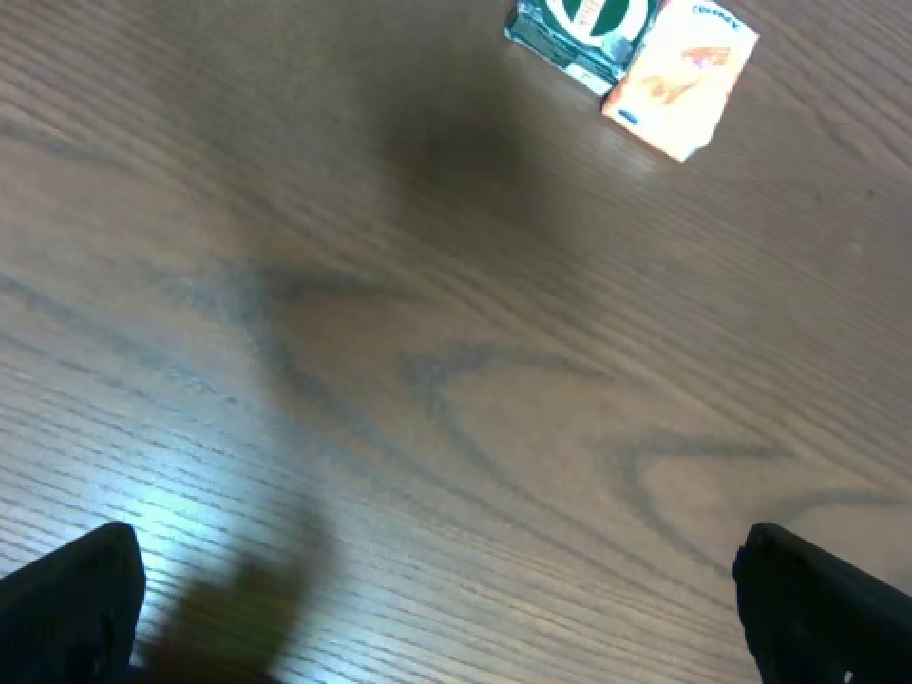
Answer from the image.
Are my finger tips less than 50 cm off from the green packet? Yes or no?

yes

